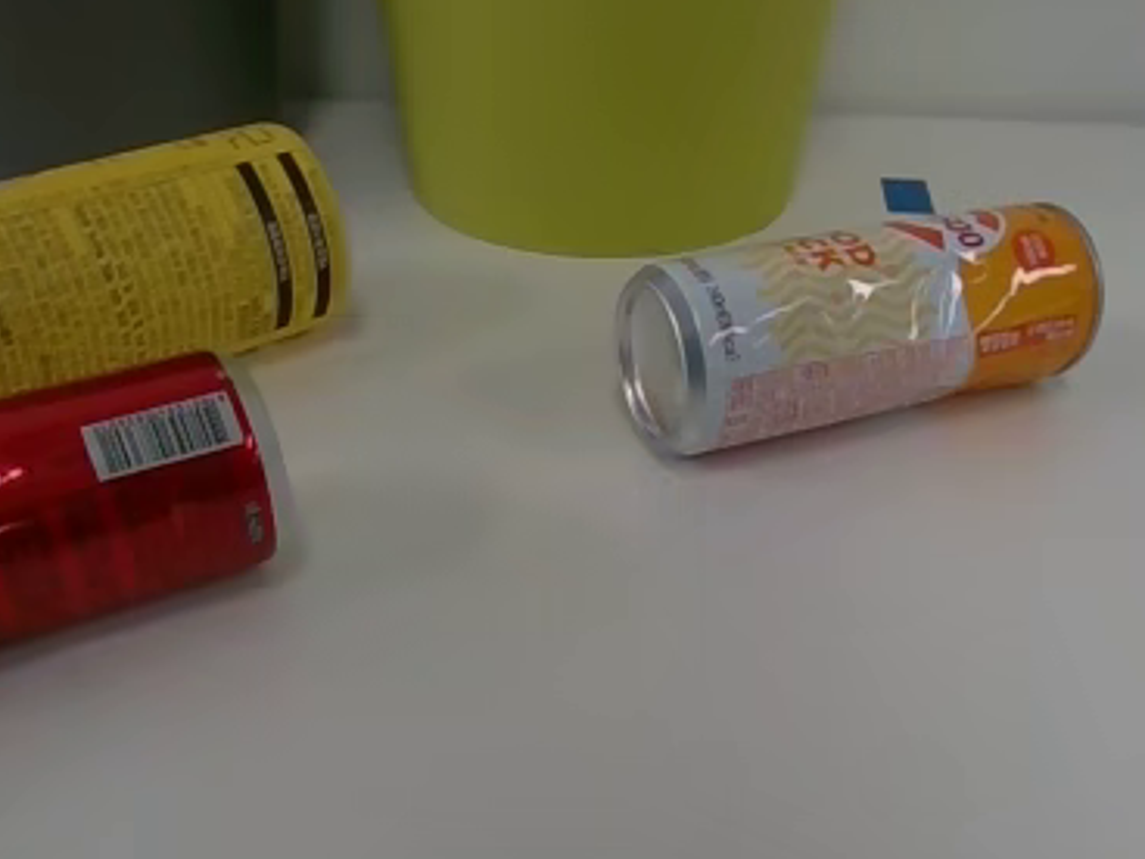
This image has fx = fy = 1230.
(1) Length of the orange-and-white can at x=857, y=325 (longest side)?
Solution: 0.139 meters
(2) From this photo, how wide is the orange-and-white can at x=857, y=325?
Solution: 0.050 meters
(3) Based on this photo, what's the distance between the yellow black-capped plastic bottle at x=88, y=269 and the orange-and-white can at x=857, y=325?
Solution: 0.207 meters
(4) How far into the scene is the yellow black-capped plastic bottle at x=88, y=269, counting from the camera?
Solution: 0.328 meters
